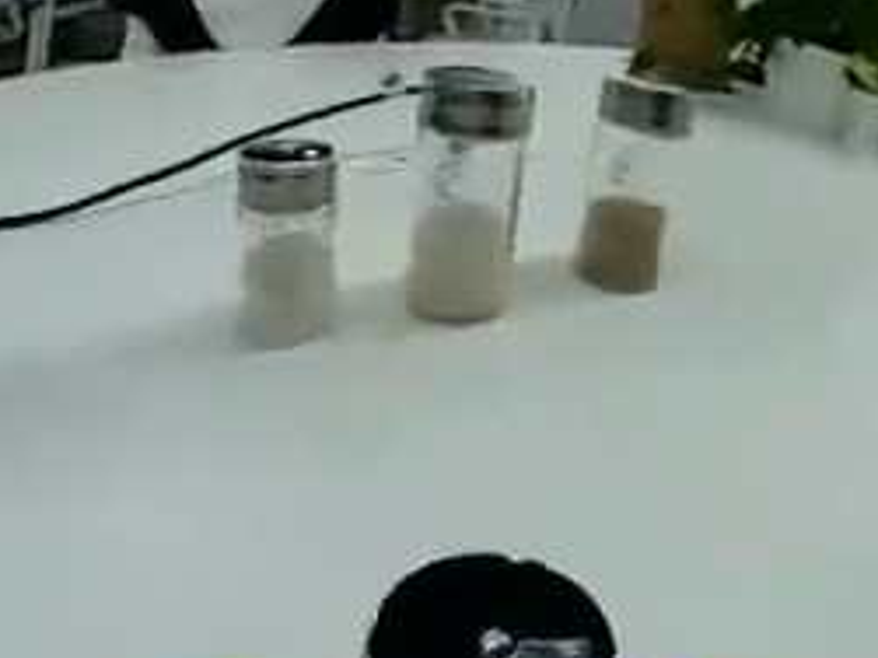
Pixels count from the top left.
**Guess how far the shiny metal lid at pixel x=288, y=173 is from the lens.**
30.3 cm

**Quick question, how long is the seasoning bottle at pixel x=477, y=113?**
12.6 cm

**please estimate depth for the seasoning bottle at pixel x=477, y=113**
32.2 cm

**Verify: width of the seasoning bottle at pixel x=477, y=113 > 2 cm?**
yes

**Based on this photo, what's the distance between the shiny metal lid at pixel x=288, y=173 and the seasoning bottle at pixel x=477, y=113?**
9.0 cm

